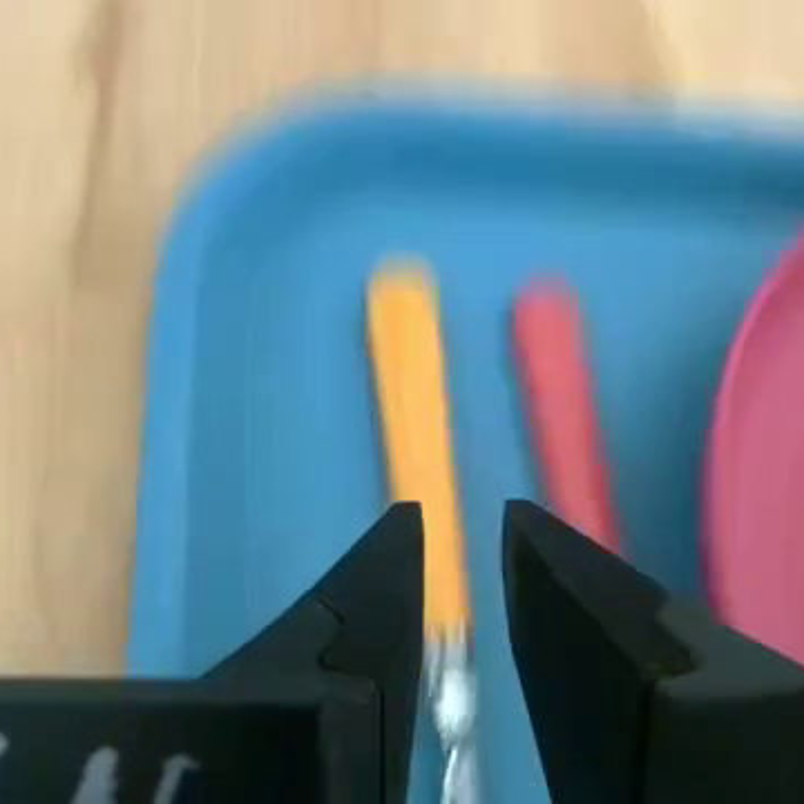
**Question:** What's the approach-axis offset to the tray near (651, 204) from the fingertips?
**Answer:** 12.6cm ahead.

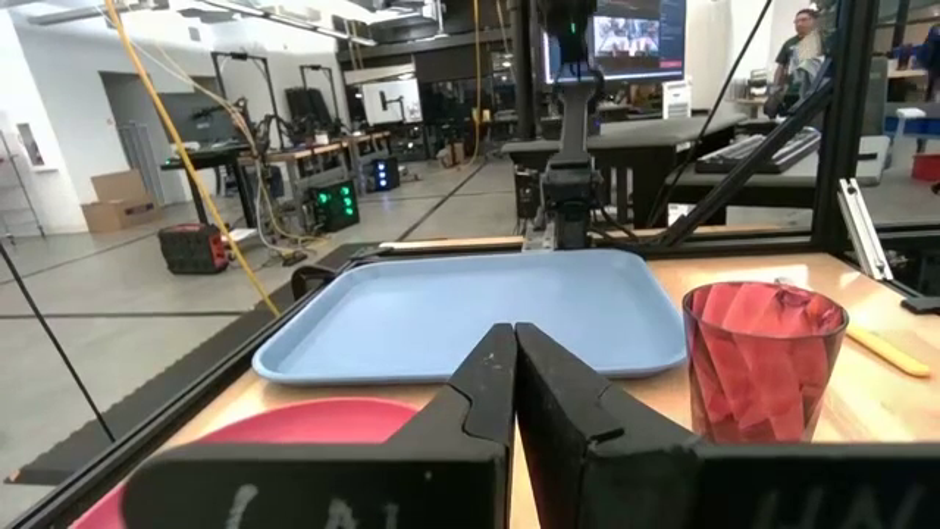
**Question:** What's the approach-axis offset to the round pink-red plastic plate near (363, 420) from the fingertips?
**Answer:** 21.7cm ahead.

